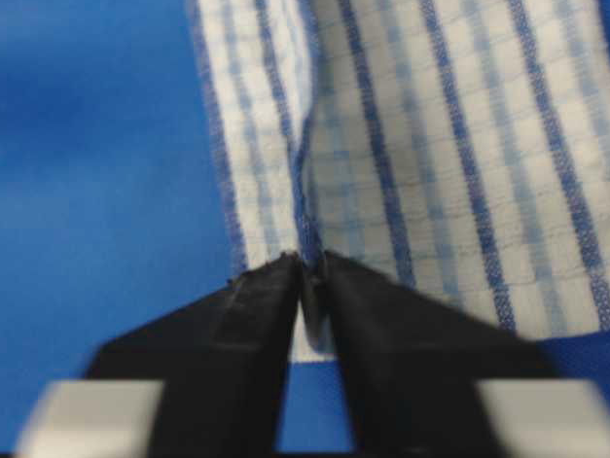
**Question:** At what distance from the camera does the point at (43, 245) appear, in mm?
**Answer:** approximately 242 millimetres

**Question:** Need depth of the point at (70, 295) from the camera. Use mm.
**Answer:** approximately 236 millimetres

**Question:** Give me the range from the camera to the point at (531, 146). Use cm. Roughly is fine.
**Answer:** approximately 19 centimetres

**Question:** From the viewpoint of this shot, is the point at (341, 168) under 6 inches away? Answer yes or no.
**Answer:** no

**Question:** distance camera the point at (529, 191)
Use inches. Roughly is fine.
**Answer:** approximately 8 inches

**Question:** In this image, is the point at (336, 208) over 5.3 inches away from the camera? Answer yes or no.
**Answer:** yes

